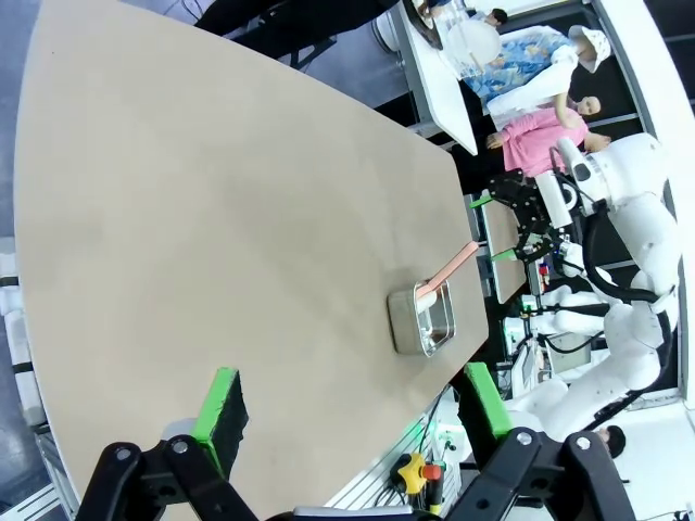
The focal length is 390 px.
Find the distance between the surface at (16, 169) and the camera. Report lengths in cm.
21.2cm.
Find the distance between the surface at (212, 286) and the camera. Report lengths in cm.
36.2cm.
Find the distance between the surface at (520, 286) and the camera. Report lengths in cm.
251.9cm.
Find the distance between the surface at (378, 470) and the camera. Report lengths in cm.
79.4cm.
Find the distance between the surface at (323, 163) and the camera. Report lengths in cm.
56.0cm.
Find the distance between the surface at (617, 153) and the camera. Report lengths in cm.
47.7cm.
